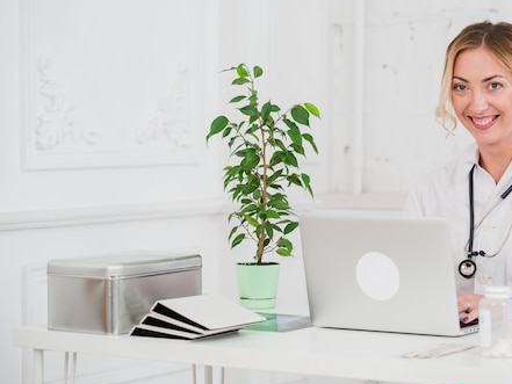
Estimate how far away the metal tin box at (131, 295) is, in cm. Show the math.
Edge pixels: (47, 294), (201, 291)
Actual size ≈ 32.1 cm
Apparent size = √((201 - 47)² + (294 - 291)²) = 154 px
Focal length ≈ 1120 px
Depth = focal length × actual size / apparent size = 1120 × 32.1 / 154 = 233.5 cm
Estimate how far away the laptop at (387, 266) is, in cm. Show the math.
Edge pixels: (303, 271), (456, 271)
Actual size ≈ 29.8 cm
Apparent size = 456 - 303 = 153 px
Depth = focal length × actual size / apparent size = 1120 × 29.8 / 153 = 218.1 cm
